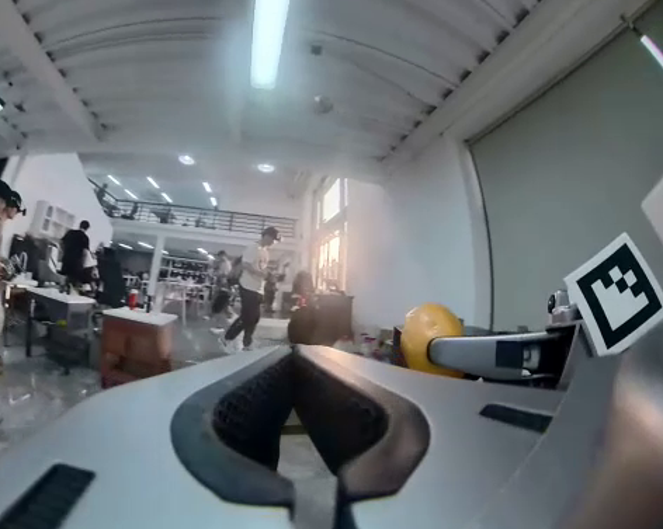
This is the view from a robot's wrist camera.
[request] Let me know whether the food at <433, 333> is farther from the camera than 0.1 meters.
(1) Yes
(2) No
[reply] (1) Yes
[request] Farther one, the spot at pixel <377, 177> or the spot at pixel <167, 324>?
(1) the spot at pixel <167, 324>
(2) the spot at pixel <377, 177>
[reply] (2) the spot at pixel <377, 177>
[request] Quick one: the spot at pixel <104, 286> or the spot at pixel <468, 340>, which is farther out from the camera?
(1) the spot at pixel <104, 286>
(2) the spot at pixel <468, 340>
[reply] (1) the spot at pixel <104, 286>
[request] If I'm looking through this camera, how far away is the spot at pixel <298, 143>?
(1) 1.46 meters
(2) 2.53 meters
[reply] (2) 2.53 meters
